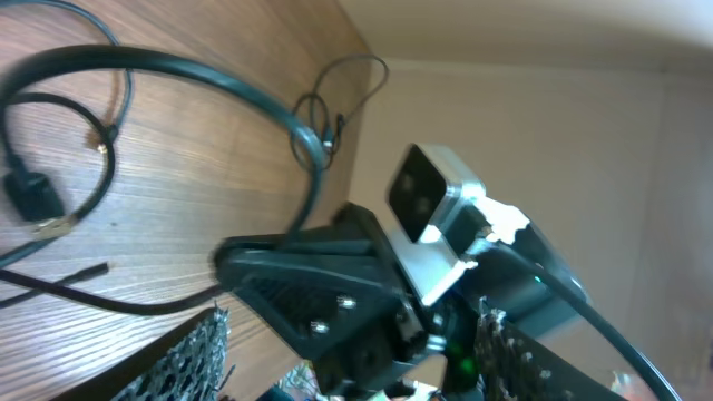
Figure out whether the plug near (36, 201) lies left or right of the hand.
The plug near (36, 201)? left.
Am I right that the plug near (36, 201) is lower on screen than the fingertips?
No.
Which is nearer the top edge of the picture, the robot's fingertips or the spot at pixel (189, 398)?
The robot's fingertips are closer to the top edge than the spot at pixel (189, 398).
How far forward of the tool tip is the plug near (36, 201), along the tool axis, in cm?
Something like 19 centimeters.
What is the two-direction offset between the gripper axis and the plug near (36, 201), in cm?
Move the gripper 26 centimeters left and 5 centimeters down.
